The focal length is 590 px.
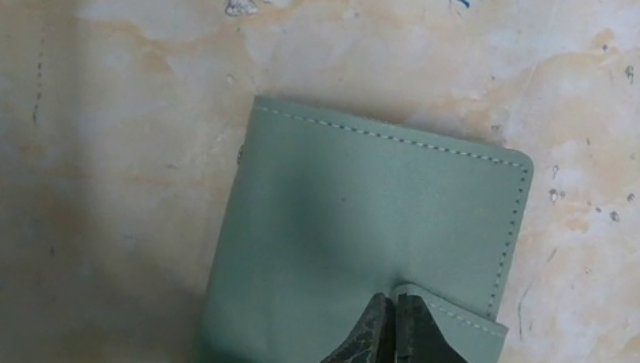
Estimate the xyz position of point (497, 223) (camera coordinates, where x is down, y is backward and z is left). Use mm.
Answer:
(12, -161, -50)

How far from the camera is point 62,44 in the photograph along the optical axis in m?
0.16

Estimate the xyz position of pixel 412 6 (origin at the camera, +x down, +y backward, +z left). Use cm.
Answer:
(-4.7, -16.1, -2.6)

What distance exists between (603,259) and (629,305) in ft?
0.06

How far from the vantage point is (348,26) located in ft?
0.53

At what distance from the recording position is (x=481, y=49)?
16.2cm

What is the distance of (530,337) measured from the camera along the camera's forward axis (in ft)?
0.57

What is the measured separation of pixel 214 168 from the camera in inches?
6.55

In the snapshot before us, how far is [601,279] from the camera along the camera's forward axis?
0.559 feet

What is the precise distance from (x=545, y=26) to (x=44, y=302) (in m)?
0.16

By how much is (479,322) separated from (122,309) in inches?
3.97

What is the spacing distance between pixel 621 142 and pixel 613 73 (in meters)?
0.02

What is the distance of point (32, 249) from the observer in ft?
0.56

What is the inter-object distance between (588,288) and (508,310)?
0.03m

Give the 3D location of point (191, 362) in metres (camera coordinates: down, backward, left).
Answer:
(0.052, -0.172, 0.036)

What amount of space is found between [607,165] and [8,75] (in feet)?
0.54

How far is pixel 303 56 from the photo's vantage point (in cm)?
16.3

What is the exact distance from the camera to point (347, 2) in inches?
6.34
